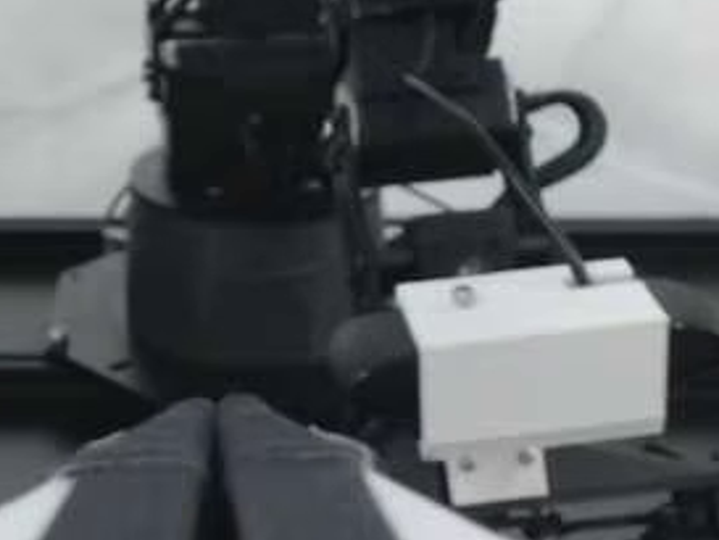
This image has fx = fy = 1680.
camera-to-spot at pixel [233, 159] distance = 730 millimeters.
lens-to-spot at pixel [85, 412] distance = 776 millimeters.
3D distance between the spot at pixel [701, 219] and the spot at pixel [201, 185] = 357 millimeters.
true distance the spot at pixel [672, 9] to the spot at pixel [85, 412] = 431 millimeters.
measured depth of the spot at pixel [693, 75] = 999 millimeters.
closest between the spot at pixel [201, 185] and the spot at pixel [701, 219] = The spot at pixel [201, 185].
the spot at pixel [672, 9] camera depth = 990 millimeters.
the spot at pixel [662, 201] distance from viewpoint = 1033 millimeters.
